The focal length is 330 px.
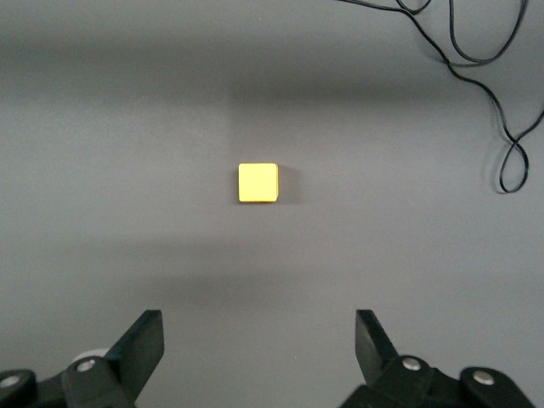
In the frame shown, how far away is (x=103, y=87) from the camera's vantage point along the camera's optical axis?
484mm

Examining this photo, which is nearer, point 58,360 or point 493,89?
point 493,89

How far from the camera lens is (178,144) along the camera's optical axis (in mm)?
488

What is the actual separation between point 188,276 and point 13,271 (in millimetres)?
289

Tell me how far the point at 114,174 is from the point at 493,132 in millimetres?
559

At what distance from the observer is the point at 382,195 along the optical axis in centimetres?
48.1

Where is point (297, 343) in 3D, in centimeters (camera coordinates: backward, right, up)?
(-51.6, 3.6, -21.8)

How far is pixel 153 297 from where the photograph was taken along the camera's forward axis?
520 millimetres

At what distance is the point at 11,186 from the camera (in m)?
0.51

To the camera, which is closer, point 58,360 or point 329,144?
point 329,144

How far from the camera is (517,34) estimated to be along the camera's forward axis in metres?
0.45

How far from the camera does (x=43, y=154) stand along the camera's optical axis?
1.645ft

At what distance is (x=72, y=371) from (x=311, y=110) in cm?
43.1

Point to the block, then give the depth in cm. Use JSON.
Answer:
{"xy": [257, 183], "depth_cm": 43.8}

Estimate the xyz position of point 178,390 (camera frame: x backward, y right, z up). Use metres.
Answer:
(-0.537, -0.158, -0.305)

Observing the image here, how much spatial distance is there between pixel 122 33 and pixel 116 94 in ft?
0.29

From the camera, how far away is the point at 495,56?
1.479 ft

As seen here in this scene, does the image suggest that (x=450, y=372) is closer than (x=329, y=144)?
No
